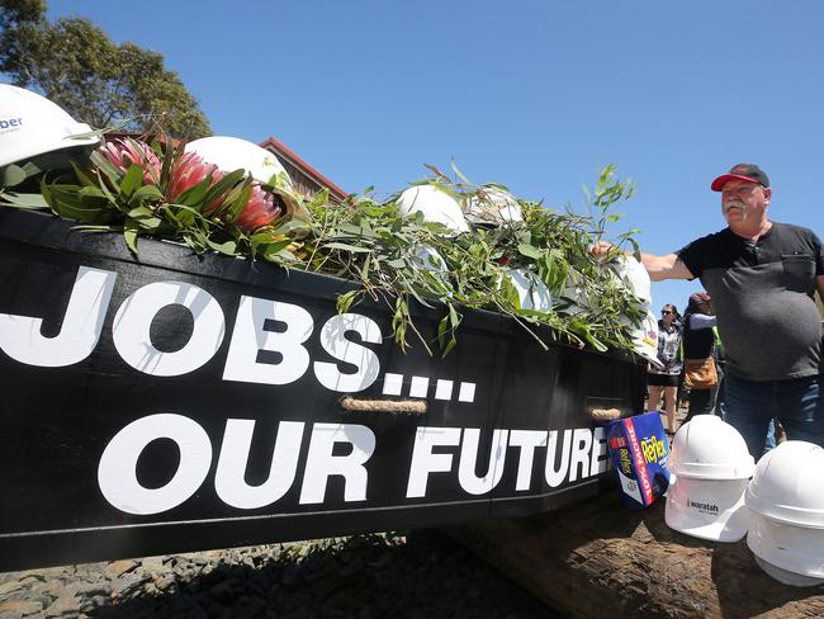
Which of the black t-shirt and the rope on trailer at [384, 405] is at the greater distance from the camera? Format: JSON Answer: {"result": "black t-shirt"}
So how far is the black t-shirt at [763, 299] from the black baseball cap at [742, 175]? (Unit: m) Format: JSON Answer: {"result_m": 0.45}
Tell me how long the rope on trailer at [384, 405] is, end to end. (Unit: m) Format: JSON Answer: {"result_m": 0.19}
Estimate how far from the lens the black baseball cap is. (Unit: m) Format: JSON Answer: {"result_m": 2.09}
